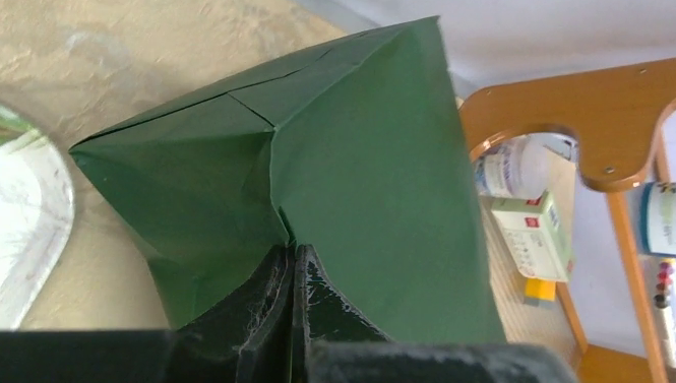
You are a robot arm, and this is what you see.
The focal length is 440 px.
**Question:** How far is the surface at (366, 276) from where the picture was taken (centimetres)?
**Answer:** 18.0

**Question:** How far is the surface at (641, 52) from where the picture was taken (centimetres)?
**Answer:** 37.1

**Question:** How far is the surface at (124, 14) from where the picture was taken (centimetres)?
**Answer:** 22.4

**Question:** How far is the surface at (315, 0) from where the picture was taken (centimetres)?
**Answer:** 34.2

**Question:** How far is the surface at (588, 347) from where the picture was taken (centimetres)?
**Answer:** 70.4

